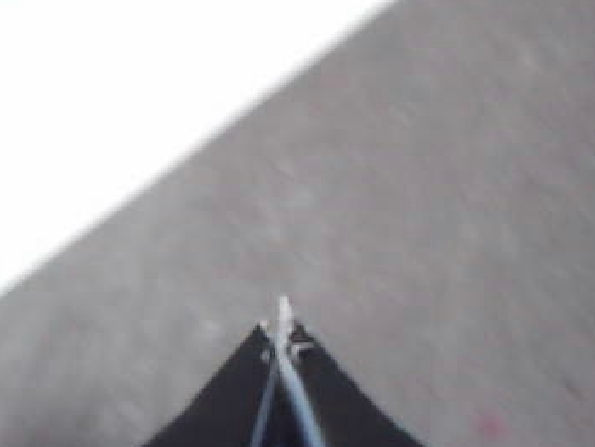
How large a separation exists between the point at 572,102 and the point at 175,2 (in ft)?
1.439

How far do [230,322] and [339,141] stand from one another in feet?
0.573

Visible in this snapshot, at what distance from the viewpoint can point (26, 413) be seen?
603mm

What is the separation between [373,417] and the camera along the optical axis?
3.80 inches

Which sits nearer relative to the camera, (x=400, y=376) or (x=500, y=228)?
(x=400, y=376)

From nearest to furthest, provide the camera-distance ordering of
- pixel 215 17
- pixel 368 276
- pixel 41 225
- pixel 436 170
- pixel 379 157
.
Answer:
pixel 368 276 → pixel 436 170 → pixel 379 157 → pixel 215 17 → pixel 41 225

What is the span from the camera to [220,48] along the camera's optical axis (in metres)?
0.769

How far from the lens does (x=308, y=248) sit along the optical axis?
1.675 ft

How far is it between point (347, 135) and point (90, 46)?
31.9 centimetres

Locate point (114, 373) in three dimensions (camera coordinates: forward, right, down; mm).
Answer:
(561, -133, 109)

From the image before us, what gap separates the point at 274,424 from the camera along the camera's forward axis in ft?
0.371

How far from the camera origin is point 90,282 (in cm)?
72.0

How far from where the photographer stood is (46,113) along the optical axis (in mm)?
798

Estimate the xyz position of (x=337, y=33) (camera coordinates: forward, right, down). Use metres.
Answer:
(0.766, 0.040, -0.192)

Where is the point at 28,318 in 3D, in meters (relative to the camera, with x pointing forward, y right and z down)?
(0.762, -0.268, 0.095)

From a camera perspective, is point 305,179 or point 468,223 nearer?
point 468,223

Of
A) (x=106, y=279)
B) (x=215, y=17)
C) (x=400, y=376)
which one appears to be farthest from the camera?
(x=215, y=17)

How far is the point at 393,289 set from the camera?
421mm

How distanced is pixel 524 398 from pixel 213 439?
255mm

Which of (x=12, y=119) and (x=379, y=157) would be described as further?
(x=12, y=119)

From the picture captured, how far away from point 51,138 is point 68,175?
46 millimetres

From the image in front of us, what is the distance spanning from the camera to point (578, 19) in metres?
0.503

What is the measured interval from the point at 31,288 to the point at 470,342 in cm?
59.2
